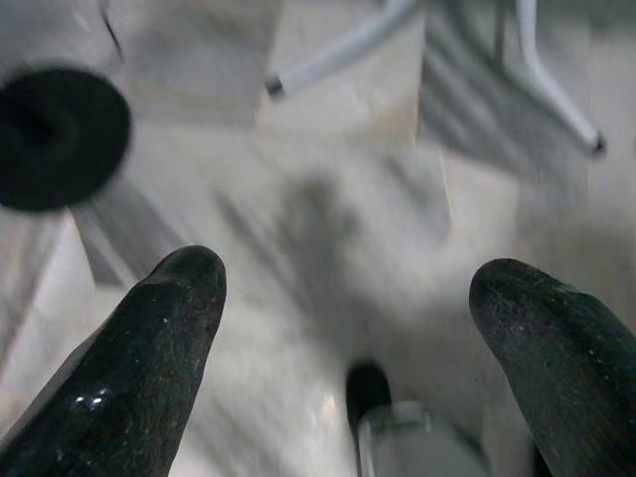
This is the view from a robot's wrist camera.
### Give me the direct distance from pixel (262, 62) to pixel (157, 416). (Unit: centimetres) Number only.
81.9

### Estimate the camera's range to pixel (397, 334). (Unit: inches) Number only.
25.7

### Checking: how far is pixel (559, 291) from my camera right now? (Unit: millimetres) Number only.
76

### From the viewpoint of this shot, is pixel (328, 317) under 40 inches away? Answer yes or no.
yes

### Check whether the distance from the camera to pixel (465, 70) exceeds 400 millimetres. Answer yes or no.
yes

